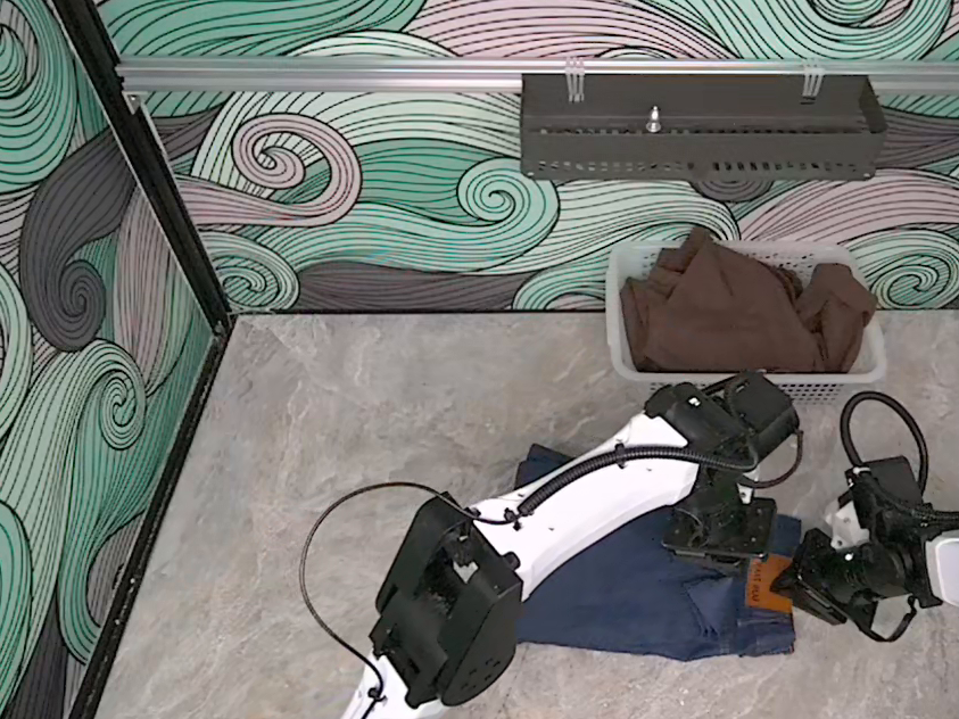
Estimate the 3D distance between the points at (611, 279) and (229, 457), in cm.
56.4
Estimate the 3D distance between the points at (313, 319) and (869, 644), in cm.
88.8
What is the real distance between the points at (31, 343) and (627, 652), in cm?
70.6
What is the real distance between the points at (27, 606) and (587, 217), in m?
0.81
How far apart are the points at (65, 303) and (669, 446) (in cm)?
71.6
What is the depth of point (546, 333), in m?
1.23
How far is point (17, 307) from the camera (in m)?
0.84
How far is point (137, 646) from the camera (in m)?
0.91
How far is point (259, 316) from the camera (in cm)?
127.2
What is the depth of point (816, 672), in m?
0.90
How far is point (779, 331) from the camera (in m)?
1.12
